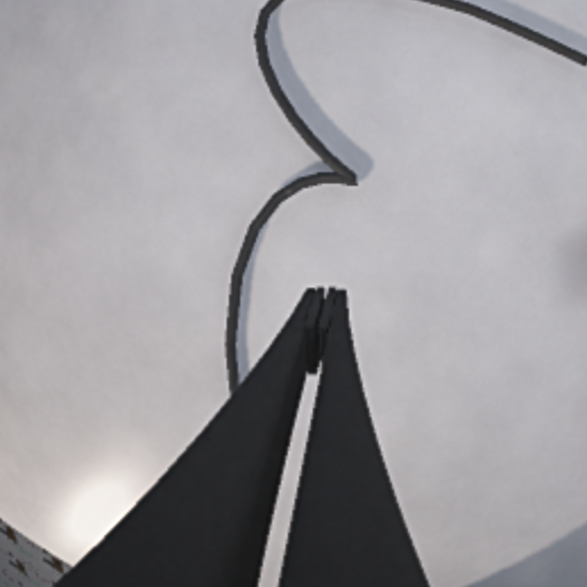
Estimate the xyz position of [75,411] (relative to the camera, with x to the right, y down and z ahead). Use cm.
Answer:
(-14.3, 8.5, 27.4)

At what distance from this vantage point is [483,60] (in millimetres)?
174

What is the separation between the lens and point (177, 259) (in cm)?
23.0

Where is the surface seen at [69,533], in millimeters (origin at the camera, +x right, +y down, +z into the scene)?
(-188, 207, 314)

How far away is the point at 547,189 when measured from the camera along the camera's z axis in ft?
0.597

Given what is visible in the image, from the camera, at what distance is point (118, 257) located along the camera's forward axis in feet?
0.782

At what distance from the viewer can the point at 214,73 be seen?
0.204m

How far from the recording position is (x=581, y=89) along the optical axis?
0.166 meters

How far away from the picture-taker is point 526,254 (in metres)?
0.191

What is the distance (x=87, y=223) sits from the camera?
239mm

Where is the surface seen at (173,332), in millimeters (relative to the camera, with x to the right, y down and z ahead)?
(-65, 23, 240)

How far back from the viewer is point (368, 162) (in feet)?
0.648
